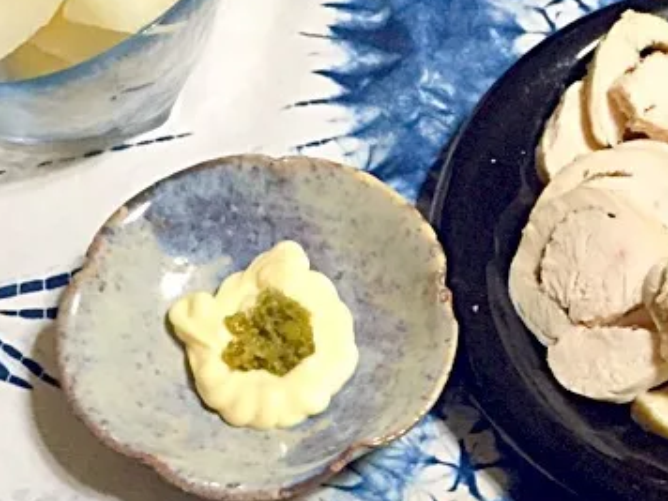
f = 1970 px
the small ceramic dish at [197, 259] breadth: 11.5 centimeters
viewer distance to the small ceramic dish at [197, 259]: 59.1 centimeters
viewer distance to the black plate: 56.2 centimeters
